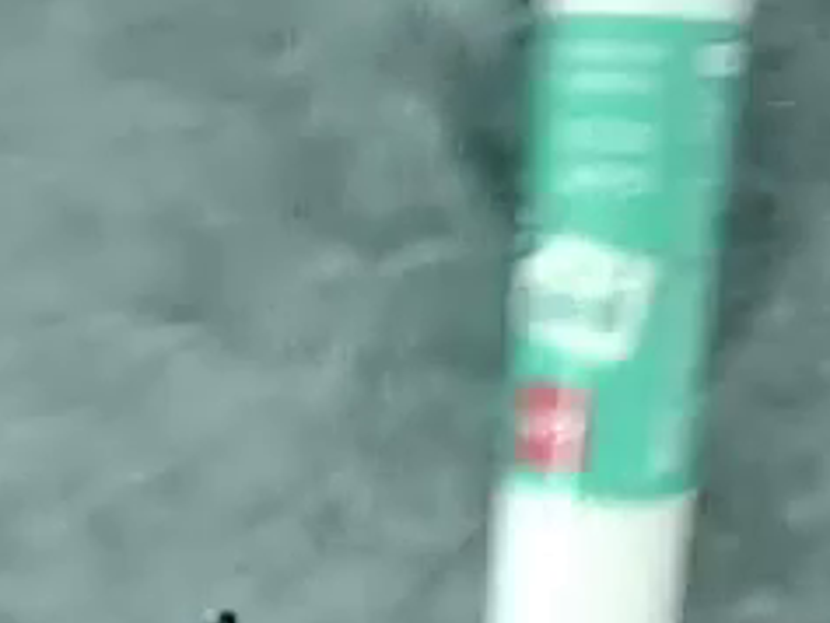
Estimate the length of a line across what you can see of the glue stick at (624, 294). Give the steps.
Real size ≈ 2.1 cm
Edge pixels: (512, 283), (711, 303)
Size in pixels = sqrt((711 - 512)^2 + (303 - 283)^2) = 200 px
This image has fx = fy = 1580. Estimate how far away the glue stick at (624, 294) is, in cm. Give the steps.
Distance = focal length * real size / size in pixels = 1580 * 2.1 / 200 = 16.6 cm
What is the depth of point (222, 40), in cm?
17.3
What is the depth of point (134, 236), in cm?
17.7
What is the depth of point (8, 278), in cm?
18.0
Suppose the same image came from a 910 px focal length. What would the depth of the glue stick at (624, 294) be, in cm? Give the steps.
Distance = focal length * real size / size in pixels = 910 * 2.1 / 200 = 9.6 cm
